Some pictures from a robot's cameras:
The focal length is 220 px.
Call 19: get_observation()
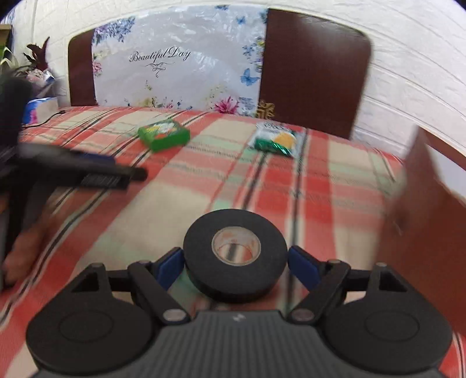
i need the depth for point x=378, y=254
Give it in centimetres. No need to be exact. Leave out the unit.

16

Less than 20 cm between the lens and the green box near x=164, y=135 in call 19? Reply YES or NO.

NO

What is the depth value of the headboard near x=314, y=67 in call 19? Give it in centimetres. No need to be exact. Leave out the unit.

32

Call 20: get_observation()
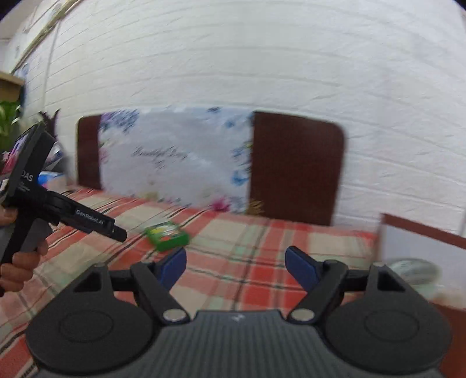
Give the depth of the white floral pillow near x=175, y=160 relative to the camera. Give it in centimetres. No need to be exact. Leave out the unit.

49

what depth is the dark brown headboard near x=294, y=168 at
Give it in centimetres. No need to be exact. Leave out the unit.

44

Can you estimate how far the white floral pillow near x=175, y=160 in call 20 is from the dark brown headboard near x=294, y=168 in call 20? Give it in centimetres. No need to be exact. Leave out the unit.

28

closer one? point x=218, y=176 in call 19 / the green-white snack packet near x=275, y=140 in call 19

point x=218, y=176 in call 19

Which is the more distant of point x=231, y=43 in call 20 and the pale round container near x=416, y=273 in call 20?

point x=231, y=43 in call 20

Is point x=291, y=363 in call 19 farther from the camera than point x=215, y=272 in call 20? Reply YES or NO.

NO

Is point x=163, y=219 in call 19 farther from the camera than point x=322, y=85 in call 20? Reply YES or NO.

NO

